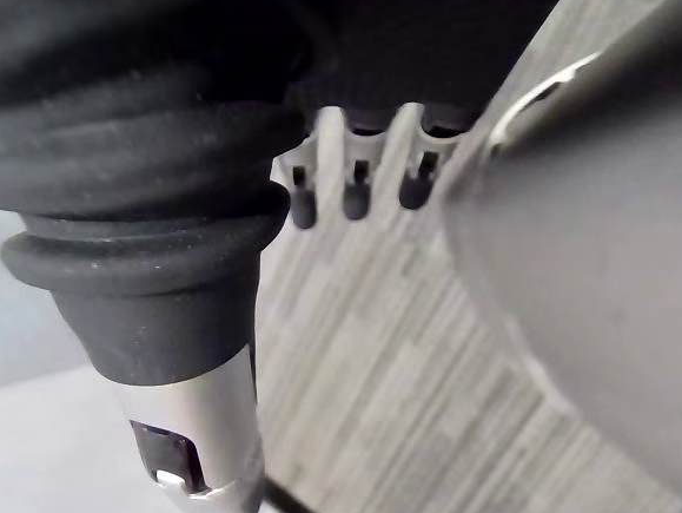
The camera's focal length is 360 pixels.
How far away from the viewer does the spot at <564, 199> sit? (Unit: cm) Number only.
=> 21.0
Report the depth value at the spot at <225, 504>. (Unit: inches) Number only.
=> 3.2
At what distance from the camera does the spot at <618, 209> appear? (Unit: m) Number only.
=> 0.186
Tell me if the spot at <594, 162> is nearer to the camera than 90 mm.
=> No.
